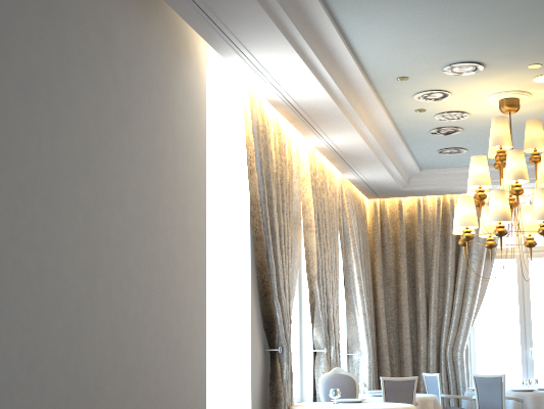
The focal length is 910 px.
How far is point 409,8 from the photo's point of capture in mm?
7852

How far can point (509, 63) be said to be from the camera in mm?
9369

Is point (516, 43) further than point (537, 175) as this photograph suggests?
No

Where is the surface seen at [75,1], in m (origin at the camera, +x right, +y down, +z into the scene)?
(-1.30, -1.34, 5.98)

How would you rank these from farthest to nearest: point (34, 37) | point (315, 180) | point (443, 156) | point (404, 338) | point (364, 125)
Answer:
1. point (404, 338)
2. point (443, 156)
3. point (315, 180)
4. point (364, 125)
5. point (34, 37)

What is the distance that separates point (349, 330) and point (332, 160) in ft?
10.2

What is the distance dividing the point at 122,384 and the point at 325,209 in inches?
255

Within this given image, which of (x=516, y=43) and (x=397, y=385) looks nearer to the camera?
(x=516, y=43)

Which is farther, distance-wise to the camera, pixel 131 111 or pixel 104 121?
pixel 131 111

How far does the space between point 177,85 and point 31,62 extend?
2.41 metres

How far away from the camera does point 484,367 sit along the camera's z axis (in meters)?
21.4

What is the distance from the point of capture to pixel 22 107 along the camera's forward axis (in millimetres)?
5267

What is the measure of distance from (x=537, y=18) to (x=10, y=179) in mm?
5120

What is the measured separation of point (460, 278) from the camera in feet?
49.5

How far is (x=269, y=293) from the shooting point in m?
9.66

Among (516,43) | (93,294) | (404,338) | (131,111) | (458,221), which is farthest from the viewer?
(404,338)

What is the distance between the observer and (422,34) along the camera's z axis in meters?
8.48

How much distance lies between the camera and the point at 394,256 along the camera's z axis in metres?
15.7

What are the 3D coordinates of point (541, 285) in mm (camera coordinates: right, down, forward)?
(6341, 1913, 21372)

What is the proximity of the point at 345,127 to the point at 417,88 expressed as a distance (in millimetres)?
1059

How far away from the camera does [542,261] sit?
2145 centimetres

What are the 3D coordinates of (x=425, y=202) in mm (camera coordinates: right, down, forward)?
(2639, -24, 15654)

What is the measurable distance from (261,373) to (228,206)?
1.83 m
